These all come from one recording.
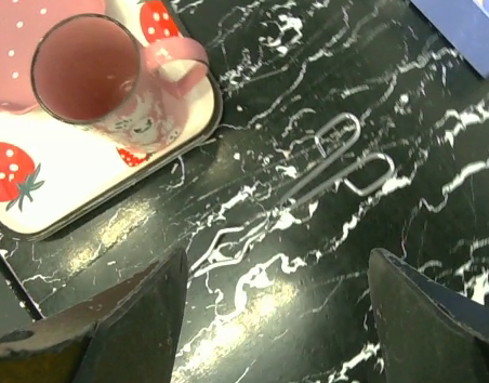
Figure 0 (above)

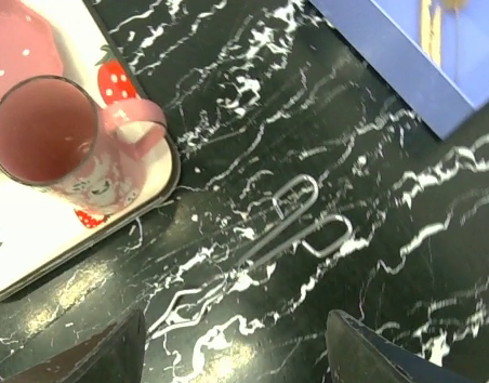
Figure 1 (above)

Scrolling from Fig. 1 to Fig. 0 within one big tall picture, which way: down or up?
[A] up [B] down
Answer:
B
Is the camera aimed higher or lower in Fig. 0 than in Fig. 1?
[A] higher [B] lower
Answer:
B
